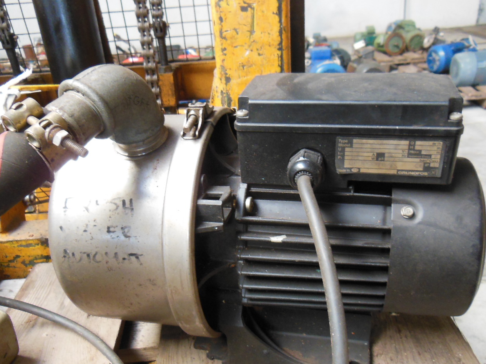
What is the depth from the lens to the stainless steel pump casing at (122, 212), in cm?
44.2
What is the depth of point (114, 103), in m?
0.318
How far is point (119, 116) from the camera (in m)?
0.318
